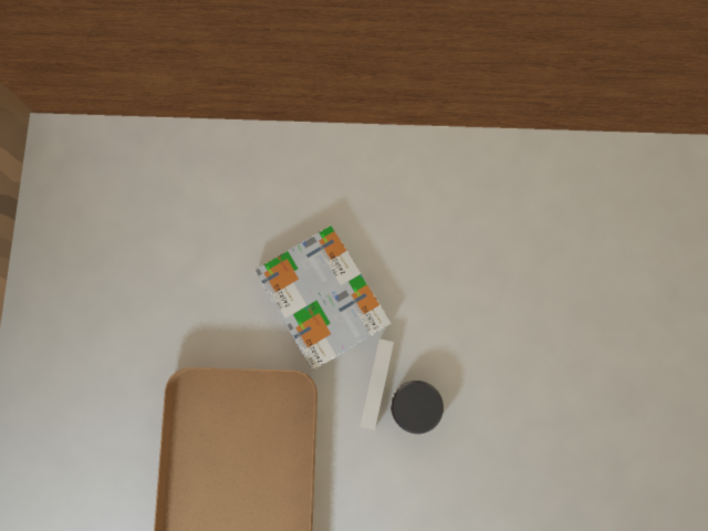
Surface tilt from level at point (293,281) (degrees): 0
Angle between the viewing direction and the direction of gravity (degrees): 10
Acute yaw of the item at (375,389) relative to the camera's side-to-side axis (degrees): 77
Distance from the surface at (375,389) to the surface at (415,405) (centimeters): 7
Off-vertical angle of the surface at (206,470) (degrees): 90
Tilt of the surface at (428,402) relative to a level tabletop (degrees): 0
